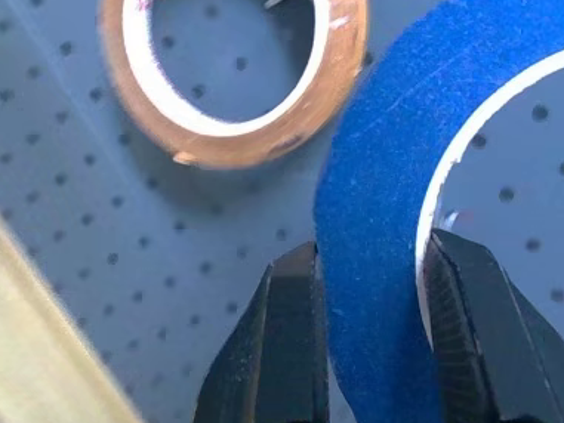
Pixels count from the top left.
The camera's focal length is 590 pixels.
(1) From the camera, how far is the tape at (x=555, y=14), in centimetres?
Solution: It's 8.8cm away.
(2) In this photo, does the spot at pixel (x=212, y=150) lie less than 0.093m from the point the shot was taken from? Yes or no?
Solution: no
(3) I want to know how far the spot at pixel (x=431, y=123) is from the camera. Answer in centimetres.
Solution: Around 9.2cm.
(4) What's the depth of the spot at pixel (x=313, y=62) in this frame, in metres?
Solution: Maybe 0.206m.
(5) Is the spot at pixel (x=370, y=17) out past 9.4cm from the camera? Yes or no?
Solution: yes
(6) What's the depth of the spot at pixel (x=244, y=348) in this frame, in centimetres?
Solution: The camera is 7.5cm from the spot at pixel (x=244, y=348).
